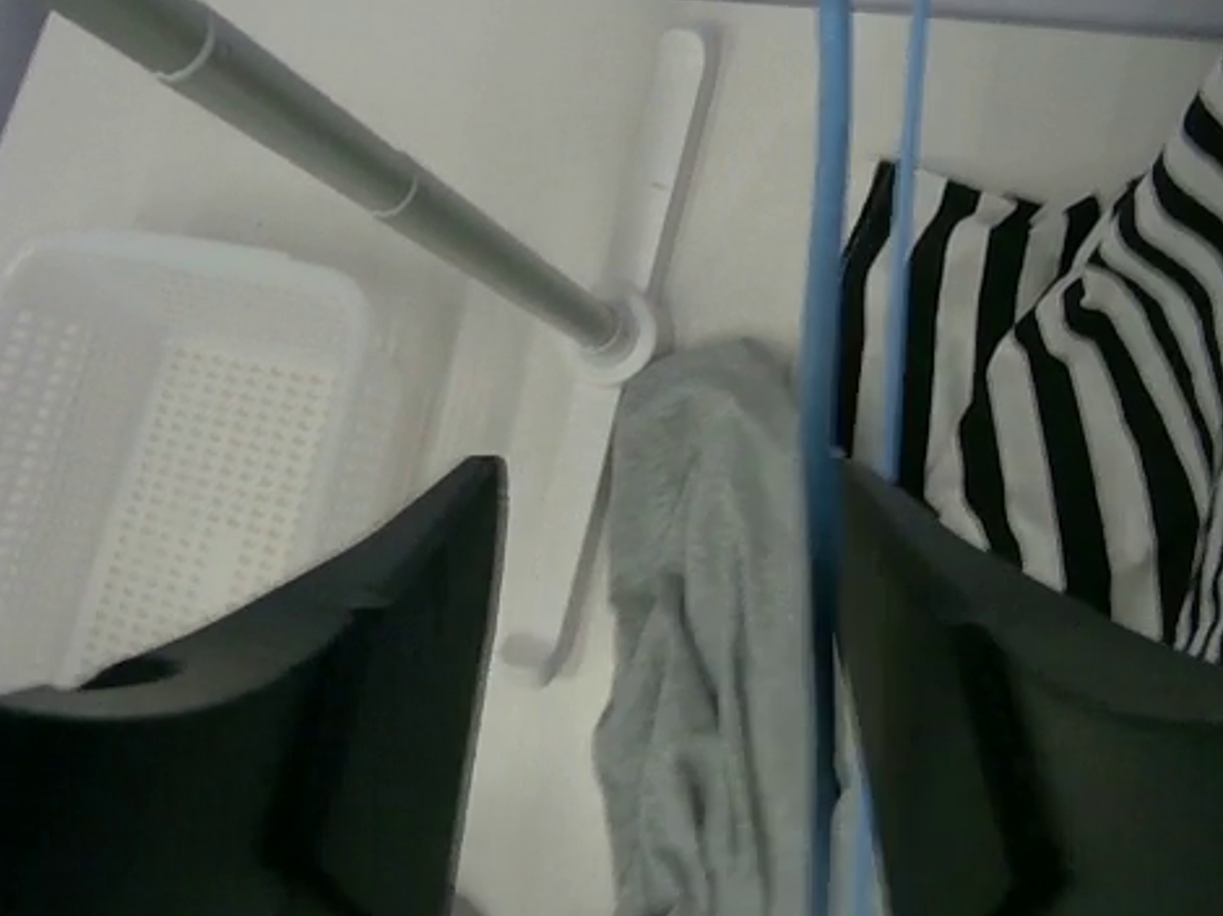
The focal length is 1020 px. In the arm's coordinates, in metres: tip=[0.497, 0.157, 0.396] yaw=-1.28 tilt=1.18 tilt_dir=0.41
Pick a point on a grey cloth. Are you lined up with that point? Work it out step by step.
Grey cloth: at (706, 727)
Where the gripper would land if it went straight down: (904, 593)
Offset right in the image: about -0.090 m
Offset up in the image: about -0.060 m
Image right, in the arm's axes = (cos(yaw), sin(yaw)) = (cos(-1.28), sin(-1.28)) = (0.287, -0.958)
Image up, in the arm's axes = (-sin(yaw), cos(yaw)) = (0.958, 0.287)
Move = offset right * image right + offset up * image up = -0.090 * (0.287, -0.958) + (-0.060) * (0.958, 0.287) = (-0.083, 0.069) m
New position = tip + move = (0.497, 0.157) + (-0.083, 0.069) = (0.414, 0.226) m
Distance to move = sqrt((-0.083)^2 + 0.069^2) = 0.108 m
Lined up (within 0.02 m)? 0.108 >= 0.02, so no
